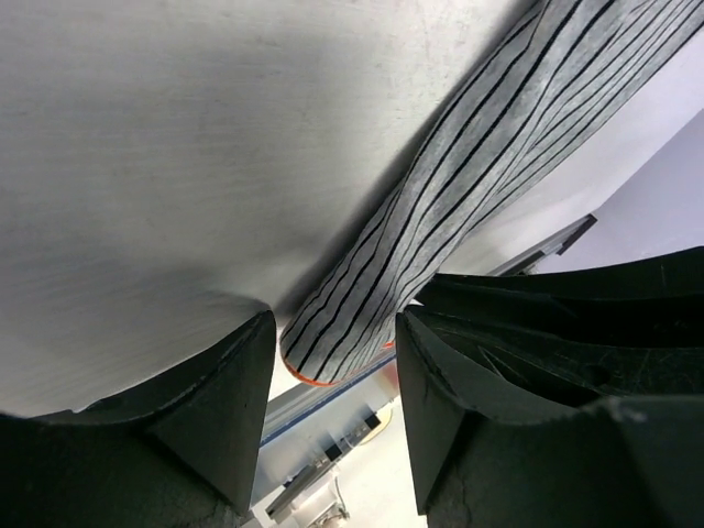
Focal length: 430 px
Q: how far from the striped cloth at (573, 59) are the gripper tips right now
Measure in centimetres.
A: Something like 10.3 centimeters.
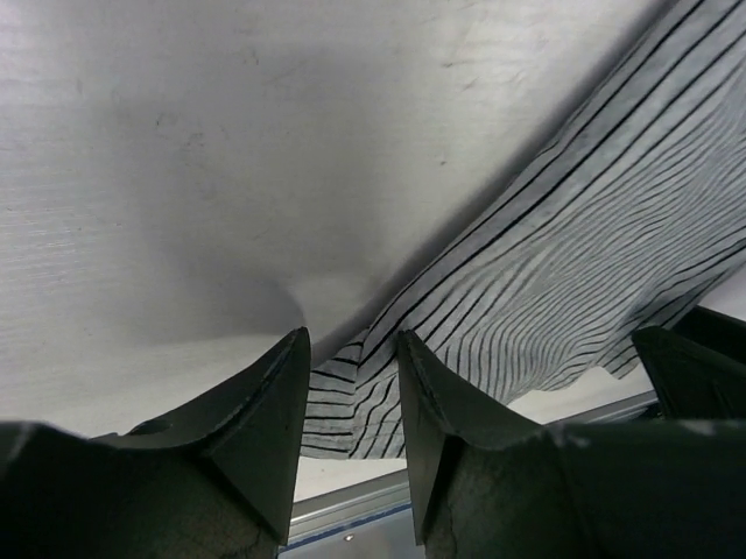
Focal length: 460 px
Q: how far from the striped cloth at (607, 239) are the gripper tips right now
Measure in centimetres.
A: Something like 10.0 centimeters.
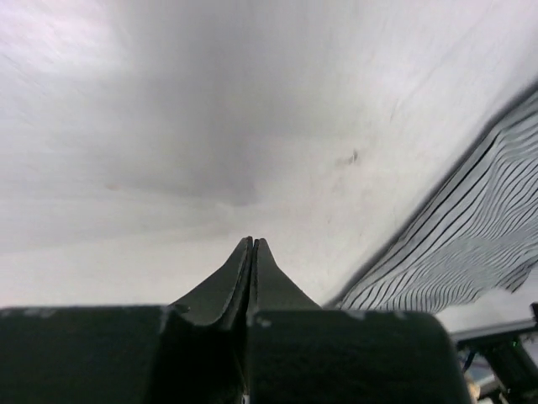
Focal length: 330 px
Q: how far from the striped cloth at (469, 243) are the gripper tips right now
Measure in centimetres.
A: Something like 19.6 centimeters.
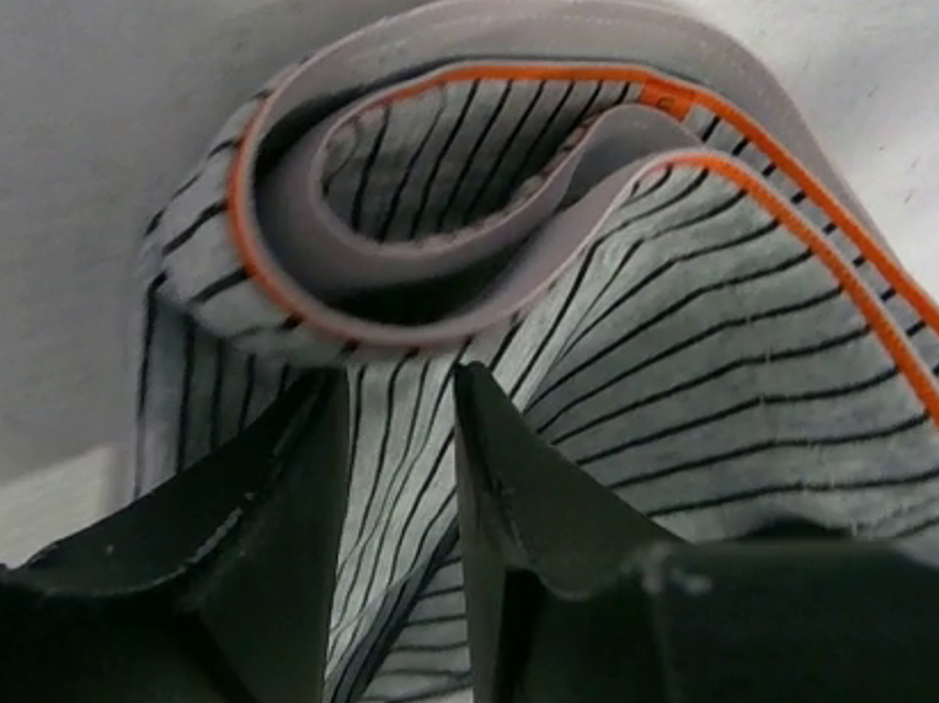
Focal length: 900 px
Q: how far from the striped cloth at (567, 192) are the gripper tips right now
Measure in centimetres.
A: Something like 4.1 centimeters.
